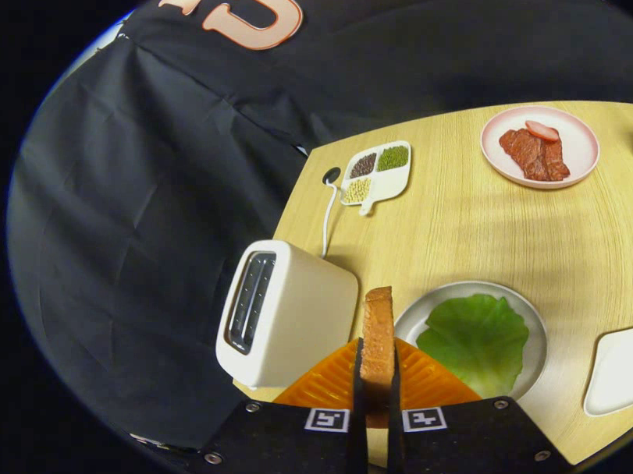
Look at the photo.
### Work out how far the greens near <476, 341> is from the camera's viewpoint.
21.7 centimetres

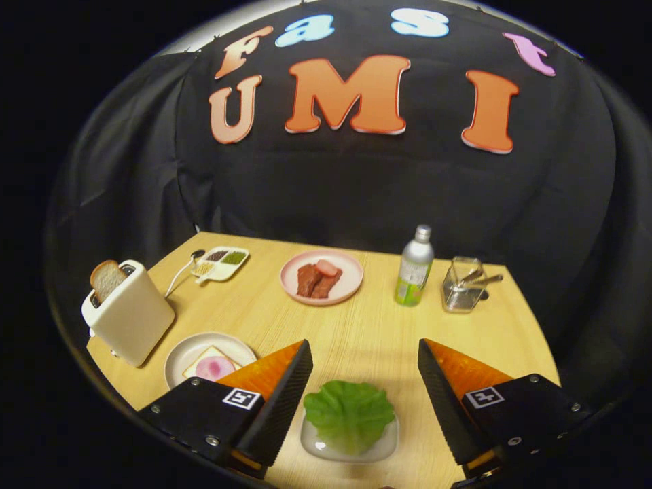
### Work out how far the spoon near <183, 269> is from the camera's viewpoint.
55.8 centimetres

